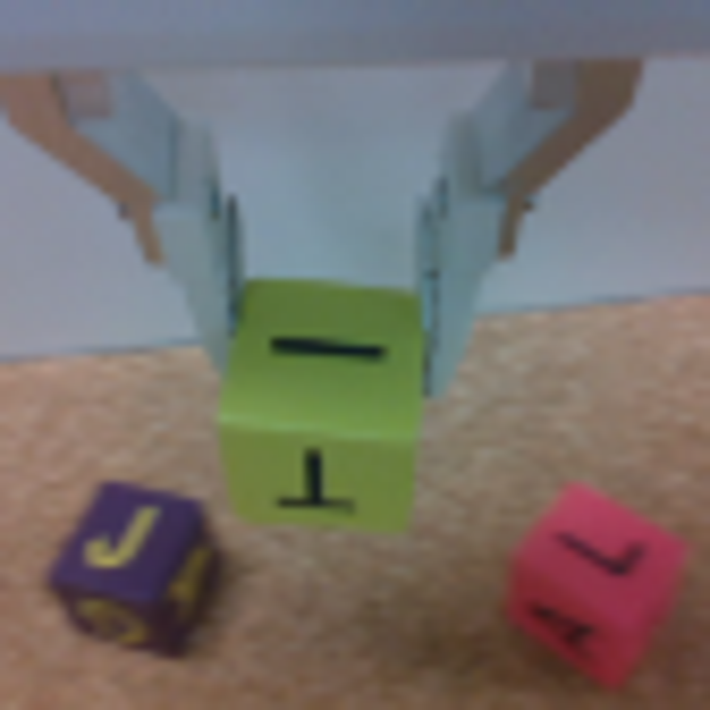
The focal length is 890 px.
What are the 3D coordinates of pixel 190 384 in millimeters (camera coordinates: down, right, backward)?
(11, -67, -345)

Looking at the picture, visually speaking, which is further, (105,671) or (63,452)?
(63,452)

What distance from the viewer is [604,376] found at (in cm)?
33.5

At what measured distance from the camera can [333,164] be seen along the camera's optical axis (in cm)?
31.1

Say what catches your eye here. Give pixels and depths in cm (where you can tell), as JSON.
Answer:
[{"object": "purple block", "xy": [139, 553], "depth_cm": 25.0}, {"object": "green block", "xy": [333, 435]}, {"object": "small red cube", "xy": [587, 562], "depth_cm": 24.1}]

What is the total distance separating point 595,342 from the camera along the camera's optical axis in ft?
1.14

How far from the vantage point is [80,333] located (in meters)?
0.35

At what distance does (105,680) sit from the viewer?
0.26 m

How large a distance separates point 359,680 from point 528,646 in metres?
0.05

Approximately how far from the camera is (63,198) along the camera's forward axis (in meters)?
0.31

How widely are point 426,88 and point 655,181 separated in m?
0.10

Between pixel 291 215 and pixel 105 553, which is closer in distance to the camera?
pixel 105 553

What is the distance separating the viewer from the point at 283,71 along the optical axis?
285 mm

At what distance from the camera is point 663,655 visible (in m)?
0.26

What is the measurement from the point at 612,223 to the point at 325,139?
0.377 feet

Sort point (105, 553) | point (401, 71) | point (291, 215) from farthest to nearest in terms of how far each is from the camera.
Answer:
point (291, 215) → point (401, 71) → point (105, 553)

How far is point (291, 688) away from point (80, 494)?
10.6 cm

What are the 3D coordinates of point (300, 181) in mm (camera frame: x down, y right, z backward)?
(-62, -22, -315)
